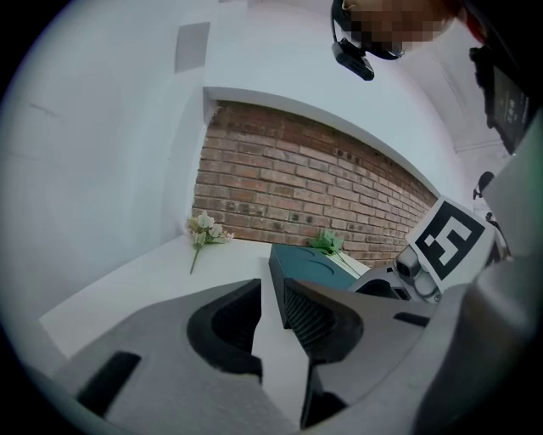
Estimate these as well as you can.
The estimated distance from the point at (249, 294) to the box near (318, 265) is 22.9 cm.
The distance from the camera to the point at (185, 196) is 49.5 cm.
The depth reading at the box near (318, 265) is 27.1 cm.
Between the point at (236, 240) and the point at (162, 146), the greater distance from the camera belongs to the point at (236, 240).
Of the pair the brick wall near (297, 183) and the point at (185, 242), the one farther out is the brick wall near (297, 183).
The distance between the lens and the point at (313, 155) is 62.1 cm.
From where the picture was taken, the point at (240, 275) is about 29.7 cm away.
